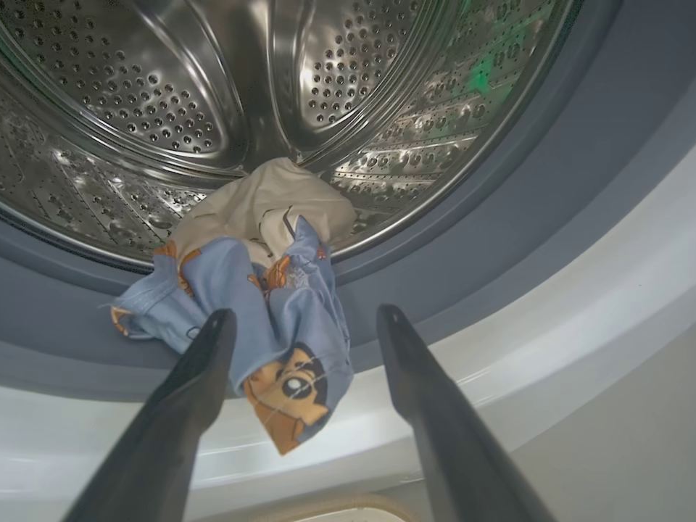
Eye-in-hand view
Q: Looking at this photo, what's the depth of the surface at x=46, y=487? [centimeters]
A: Approx. 18.0 cm
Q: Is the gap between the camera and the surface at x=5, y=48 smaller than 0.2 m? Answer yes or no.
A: No
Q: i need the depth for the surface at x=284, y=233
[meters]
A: Approx. 0.221 m
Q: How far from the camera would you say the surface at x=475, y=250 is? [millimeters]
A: Approx. 195 mm
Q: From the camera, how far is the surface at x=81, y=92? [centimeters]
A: Approx. 37.4 cm
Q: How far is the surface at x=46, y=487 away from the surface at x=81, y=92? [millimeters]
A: Approx. 402 mm
